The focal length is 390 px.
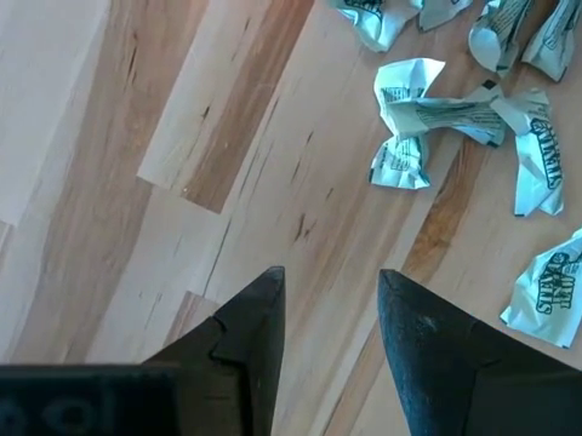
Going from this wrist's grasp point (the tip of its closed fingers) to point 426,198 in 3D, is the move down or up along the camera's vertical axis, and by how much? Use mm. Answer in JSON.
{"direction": "up", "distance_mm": 29}

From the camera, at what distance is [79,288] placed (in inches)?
7.43

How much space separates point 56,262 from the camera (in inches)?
7.43

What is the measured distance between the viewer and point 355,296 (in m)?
0.180

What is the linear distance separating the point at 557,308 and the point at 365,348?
87 mm

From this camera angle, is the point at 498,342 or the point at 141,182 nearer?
the point at 498,342

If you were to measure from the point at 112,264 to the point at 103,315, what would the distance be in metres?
0.025

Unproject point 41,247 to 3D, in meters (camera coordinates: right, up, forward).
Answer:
(-0.119, -0.014, 0.189)

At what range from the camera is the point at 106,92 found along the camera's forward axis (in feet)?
0.600

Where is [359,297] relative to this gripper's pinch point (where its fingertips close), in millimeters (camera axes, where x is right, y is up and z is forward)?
(19, -16, 71)

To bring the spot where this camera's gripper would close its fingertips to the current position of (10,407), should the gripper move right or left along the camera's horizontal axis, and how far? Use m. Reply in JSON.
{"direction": "left", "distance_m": 0.039}

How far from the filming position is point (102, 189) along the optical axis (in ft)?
0.608

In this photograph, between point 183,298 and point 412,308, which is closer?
point 412,308

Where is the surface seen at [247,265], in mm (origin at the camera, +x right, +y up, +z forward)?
(-20, -22, 183)

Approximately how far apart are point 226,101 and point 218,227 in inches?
2.26

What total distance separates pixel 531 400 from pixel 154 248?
168mm

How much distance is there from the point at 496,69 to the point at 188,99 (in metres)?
0.134

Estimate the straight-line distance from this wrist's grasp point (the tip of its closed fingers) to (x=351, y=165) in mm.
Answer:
82

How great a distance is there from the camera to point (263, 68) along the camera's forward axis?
0.581 feet

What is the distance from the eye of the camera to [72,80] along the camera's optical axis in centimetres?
18.3

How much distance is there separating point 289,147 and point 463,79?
8.3cm

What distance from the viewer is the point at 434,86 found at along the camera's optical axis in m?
0.172

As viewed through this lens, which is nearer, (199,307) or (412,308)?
(412,308)

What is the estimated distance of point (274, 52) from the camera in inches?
6.94

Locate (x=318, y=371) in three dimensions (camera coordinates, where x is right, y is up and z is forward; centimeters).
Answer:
(1.3, -7.2, 18.3)
